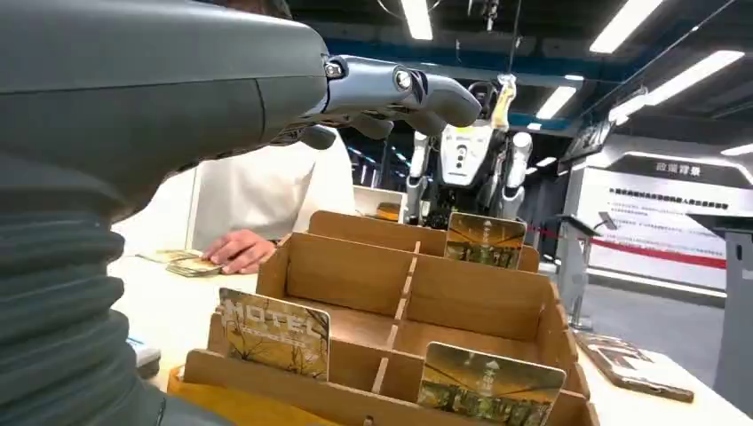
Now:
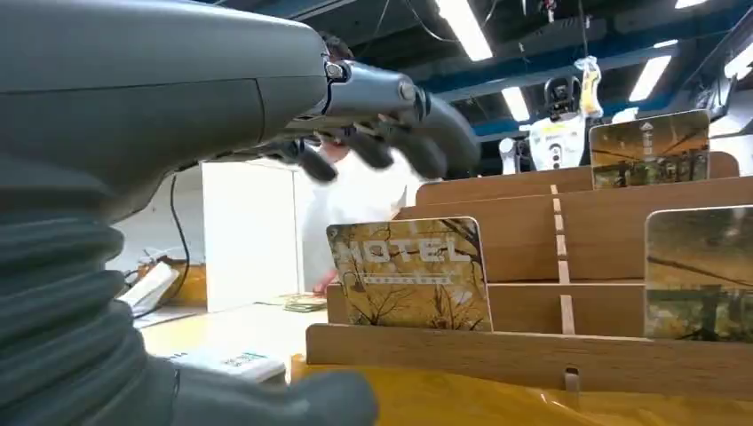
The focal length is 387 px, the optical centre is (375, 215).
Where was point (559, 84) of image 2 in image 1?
[480, 91]
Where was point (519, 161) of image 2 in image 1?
[428, 152]
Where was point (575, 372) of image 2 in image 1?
[371, 419]
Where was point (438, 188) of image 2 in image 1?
[328, 217]
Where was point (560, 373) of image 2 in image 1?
[362, 418]
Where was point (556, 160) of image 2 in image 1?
[460, 160]
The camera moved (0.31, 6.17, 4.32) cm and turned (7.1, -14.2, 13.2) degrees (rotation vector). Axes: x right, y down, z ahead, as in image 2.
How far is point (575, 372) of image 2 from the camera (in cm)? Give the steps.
In image 1: (371, 419)
Lens distortion: small
With the camera's turn undone = (371, 419) rotated by (-7.1, 14.2, -13.2) degrees = (531, 479)
Shift in y = 479 - 372 = 107 px
Pixels from centre = 479 - 215 = 264 px
Depth = (focal length * move down - pixels from centre * move ahead) / shift = (387 * 6.17 - 264 * 4.32) / 107 = (2387.79 - 1140.48) / 107 = 1247.31 / 107 = 11.7 cm
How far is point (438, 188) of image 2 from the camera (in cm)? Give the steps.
In image 1: (328, 217)
Lens distortion: small
With the camera's turn undone = (328, 217) rotated by (-7.1, 14.2, -13.2) degrees = (431, 265)
Shift in y = 265 - 188 = 77 px
Pixels from centre = 265 - 215 = 50 px
Depth = (focal length * move down - pixels from centre * move ahead) / shift = (387 * 6.17 - 50 * 4.32) / 77 = (2387.79 - 216) / 77 = 2171.79 / 77 = 28.2 cm
